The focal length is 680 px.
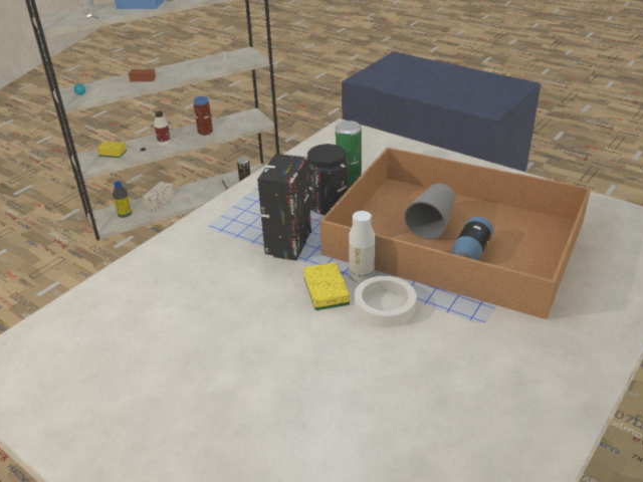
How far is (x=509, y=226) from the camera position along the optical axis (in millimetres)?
1288

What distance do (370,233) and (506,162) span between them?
1.784 metres

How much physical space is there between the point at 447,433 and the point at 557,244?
0.485 metres

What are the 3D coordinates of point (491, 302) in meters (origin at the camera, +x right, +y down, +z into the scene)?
(0.277, 0.101, 1.116)

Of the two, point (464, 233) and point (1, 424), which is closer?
point (1, 424)

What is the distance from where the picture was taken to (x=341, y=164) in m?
1.286

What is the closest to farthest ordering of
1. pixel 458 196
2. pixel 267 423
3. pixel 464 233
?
1. pixel 267 423
2. pixel 464 233
3. pixel 458 196

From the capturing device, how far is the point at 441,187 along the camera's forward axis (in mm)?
1276

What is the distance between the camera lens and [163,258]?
1.245 m

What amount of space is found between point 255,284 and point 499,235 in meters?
0.461

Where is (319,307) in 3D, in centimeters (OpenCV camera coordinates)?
(-0.3, 11.0, 111.3)

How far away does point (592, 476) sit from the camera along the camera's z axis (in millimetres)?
1754

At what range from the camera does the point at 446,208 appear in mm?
1236

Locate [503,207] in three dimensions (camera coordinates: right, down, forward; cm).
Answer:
(35.7, -6.6, 134.2)

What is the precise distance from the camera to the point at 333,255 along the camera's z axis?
1226mm

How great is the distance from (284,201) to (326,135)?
512 mm

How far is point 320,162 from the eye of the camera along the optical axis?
1273mm

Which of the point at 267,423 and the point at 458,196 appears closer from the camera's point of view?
the point at 267,423

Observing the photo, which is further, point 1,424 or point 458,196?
point 458,196

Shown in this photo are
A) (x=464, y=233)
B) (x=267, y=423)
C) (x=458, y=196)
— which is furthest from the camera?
(x=458, y=196)

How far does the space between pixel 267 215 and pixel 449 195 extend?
34.5cm

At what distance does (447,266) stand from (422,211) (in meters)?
0.207

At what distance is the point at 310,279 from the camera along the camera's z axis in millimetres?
1143
